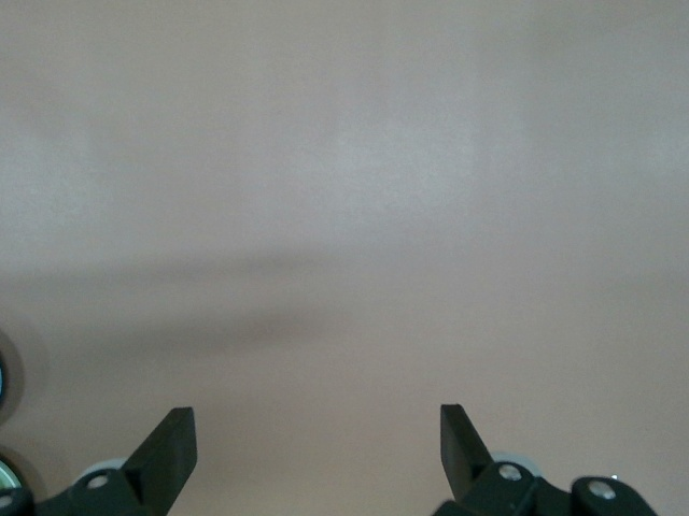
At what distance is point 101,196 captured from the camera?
573 mm

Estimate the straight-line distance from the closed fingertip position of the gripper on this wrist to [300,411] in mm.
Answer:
499

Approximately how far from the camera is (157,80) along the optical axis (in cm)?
55.7

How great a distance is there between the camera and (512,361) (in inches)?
25.03

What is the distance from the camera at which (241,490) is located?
64.2cm

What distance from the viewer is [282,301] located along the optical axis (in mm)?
605

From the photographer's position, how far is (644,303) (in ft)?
2.077

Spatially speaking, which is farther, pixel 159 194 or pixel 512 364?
pixel 512 364

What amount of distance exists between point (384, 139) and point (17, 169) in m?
0.504

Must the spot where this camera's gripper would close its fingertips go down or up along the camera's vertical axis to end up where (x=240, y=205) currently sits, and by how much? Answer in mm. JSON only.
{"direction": "up", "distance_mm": 135}

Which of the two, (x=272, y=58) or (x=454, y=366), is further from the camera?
(x=454, y=366)

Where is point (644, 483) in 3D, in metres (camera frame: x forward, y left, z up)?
(0.675, -0.485, -0.366)

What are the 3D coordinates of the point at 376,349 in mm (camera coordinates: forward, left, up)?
(622, -43, -135)

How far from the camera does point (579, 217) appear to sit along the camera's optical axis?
0.610 metres

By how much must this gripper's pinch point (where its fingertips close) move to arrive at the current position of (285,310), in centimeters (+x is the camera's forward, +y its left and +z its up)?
(44.4, 7.9, -1.4)

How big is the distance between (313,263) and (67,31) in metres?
0.447

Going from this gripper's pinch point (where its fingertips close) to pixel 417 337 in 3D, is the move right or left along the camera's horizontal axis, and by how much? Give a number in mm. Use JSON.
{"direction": "right", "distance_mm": 115}

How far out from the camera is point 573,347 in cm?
63.8

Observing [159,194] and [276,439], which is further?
[276,439]

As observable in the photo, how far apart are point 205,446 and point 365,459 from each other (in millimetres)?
247

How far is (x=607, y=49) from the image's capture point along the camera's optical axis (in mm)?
579

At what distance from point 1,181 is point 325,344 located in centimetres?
50.1

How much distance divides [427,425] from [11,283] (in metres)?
0.643

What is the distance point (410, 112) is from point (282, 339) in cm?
37.2

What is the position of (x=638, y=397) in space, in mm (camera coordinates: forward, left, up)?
(654, -463, -219)
